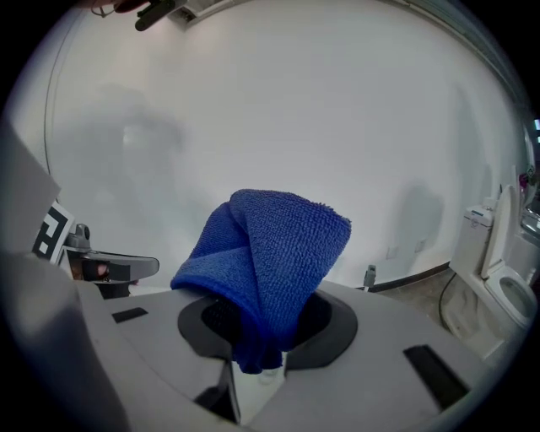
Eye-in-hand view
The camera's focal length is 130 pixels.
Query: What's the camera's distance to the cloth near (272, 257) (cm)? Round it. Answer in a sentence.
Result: Measured from the camera, the cloth near (272, 257) is 7 cm away.
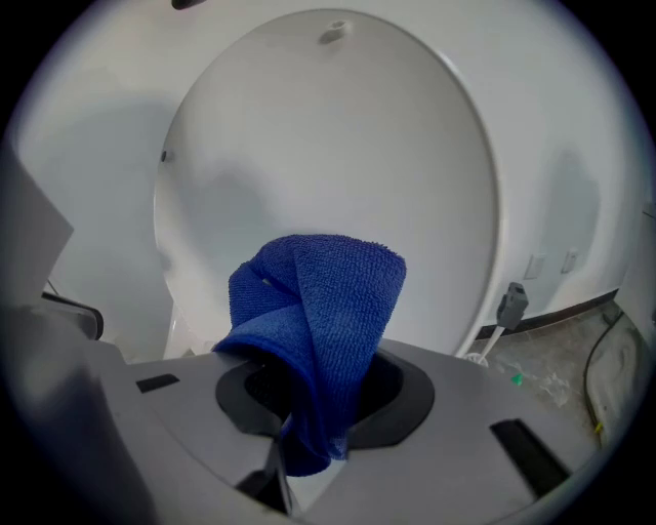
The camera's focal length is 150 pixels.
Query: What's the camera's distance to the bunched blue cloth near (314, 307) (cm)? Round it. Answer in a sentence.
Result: Measured from the camera, the bunched blue cloth near (314, 307) is 8 cm away.
